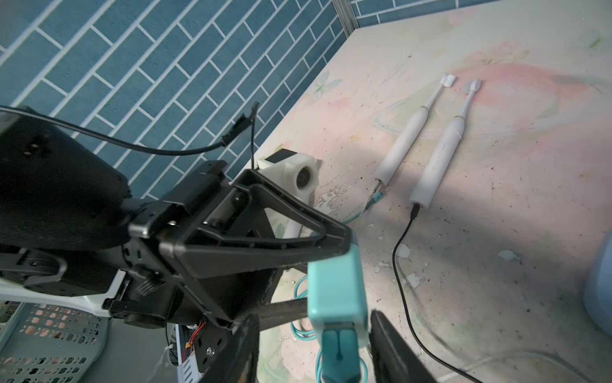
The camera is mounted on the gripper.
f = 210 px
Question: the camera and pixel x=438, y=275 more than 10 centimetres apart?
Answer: yes

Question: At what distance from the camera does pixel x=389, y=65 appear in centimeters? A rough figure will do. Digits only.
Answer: 47

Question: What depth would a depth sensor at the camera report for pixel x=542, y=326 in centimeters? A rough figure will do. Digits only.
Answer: 18

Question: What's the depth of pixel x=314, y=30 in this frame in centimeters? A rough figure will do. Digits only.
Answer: 62

